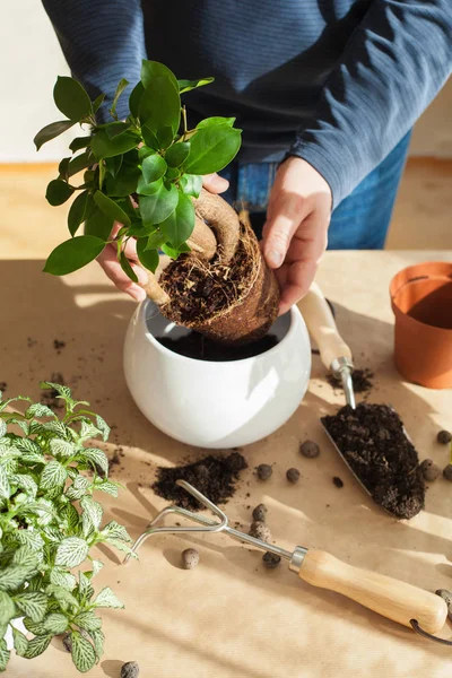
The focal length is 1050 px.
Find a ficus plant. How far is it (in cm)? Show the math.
Location: (135, 168)
Opposite edges: (67, 272), (182, 80)
Span in pixels = √((182 - 67)² + (272 - 80)²) = 224 px
Physical span ≈ 17.2 cm
Depth = focal length · physical span / span in pixels = 1050 · 17.2 / 224 = 80.6 cm
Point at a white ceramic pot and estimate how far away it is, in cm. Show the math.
Location: (215, 385)
Opposite edges: (127, 376), (305, 390)
Span in pixels = √((305 - 127)² + (390 - 376)²) = 179 px
Physical span ≈ 16.9 cm
Depth = focal length · physical span / span in pixels = 1050 · 16.9 / 179 = 99.1 cm
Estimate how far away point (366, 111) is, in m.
1.069
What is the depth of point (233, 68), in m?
1.155
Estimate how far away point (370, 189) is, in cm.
136.4
